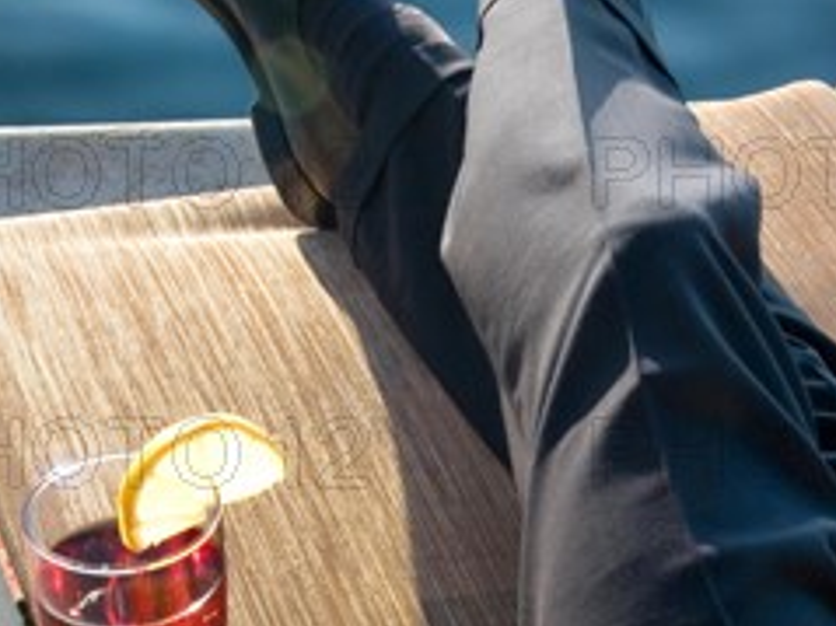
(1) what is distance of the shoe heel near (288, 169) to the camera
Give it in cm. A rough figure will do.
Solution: 204 cm
